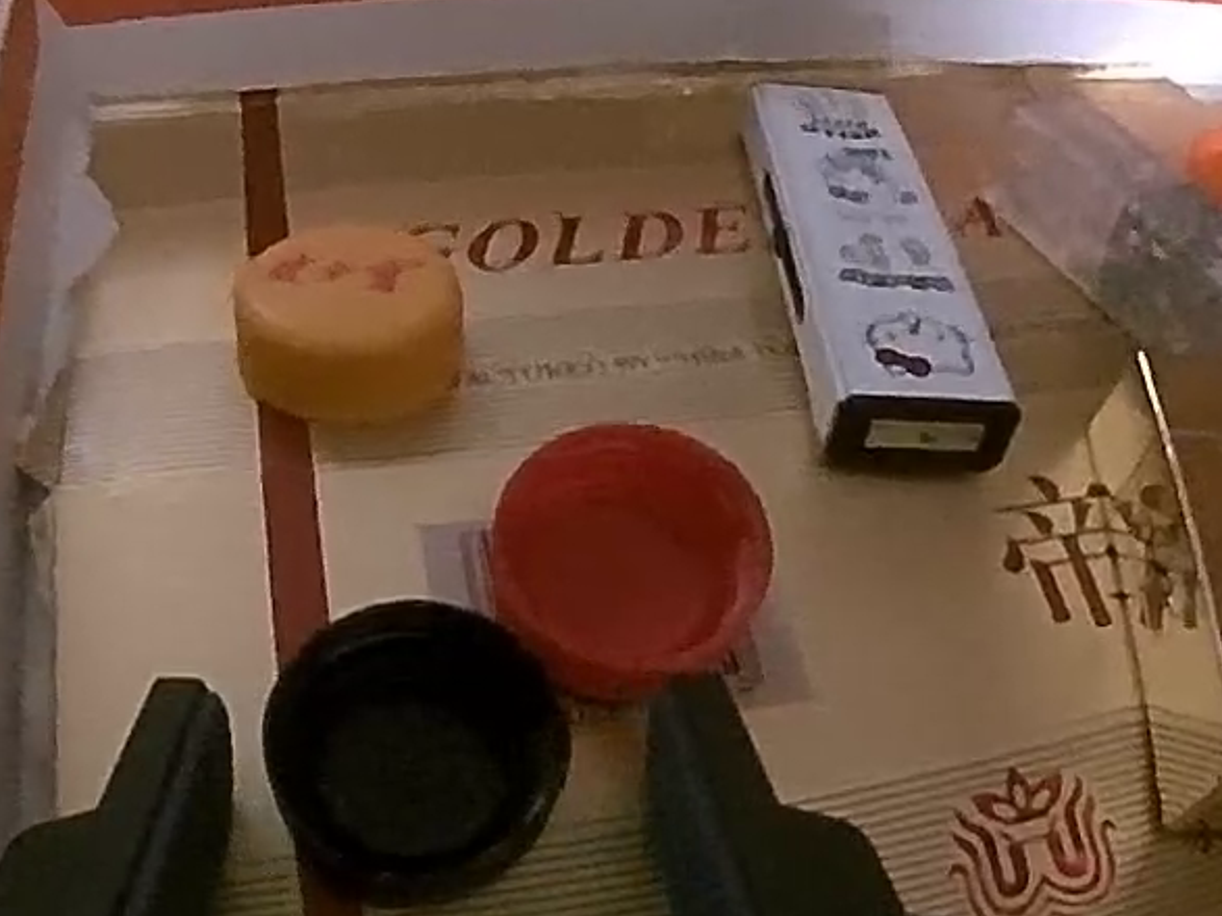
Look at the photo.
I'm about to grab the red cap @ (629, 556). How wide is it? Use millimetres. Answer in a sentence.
Width-wise, the red cap @ (629, 556) comes in at 30 mm.
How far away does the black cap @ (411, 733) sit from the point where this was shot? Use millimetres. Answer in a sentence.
The range from the camera to the black cap @ (411, 733) is 128 mm.
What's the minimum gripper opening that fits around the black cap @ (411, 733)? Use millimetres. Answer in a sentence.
From the image, the width of the black cap @ (411, 733) is estimated at 30 mm.
